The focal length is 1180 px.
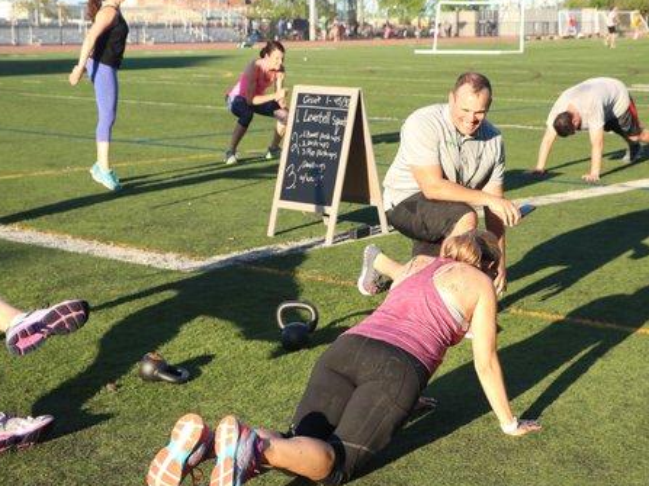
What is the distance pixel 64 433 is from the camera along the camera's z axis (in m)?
5.02

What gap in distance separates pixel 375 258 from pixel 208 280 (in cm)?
131

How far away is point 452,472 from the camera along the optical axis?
459 cm

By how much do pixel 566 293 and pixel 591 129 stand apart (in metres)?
5.28

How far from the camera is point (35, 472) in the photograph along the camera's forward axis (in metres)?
4.60

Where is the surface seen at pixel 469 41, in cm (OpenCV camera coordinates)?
(898, -1248, 7310)

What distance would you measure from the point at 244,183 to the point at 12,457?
7.55 meters

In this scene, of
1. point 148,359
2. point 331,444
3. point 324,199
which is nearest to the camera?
point 331,444

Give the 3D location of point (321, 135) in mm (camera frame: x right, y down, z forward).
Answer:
(-23, -868, 9567)

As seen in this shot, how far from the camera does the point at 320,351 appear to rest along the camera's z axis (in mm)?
6175

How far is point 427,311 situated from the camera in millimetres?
4778

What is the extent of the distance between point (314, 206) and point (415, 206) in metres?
2.36

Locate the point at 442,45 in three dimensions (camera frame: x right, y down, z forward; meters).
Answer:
(6.31, -10.60, 63.44)

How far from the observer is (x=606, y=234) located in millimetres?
9474

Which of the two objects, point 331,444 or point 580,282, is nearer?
point 331,444

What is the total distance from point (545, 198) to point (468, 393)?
5983mm

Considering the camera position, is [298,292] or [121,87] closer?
[298,292]

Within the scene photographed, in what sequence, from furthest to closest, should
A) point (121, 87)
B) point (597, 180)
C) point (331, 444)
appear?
point (121, 87) → point (597, 180) → point (331, 444)

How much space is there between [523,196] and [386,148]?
3769mm

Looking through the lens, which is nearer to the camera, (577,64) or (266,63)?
(266,63)

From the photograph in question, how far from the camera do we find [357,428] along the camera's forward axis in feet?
14.6

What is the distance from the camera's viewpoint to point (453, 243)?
4.96m

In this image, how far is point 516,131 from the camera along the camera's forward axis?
1701 centimetres
